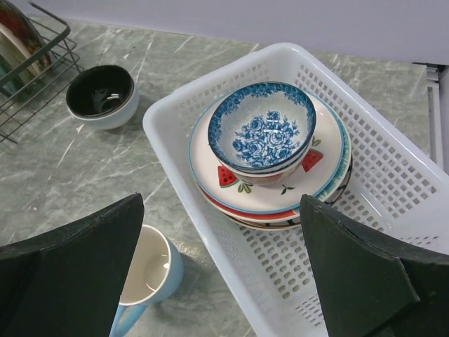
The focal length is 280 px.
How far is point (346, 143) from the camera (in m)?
0.351
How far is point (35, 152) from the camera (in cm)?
50.2
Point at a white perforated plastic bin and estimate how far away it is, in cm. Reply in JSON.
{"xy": [396, 194], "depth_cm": 35.5}
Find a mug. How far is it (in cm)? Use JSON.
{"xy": [156, 268], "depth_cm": 37.6}
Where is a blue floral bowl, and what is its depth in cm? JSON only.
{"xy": [261, 129], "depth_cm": 35.0}
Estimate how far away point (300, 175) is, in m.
0.349
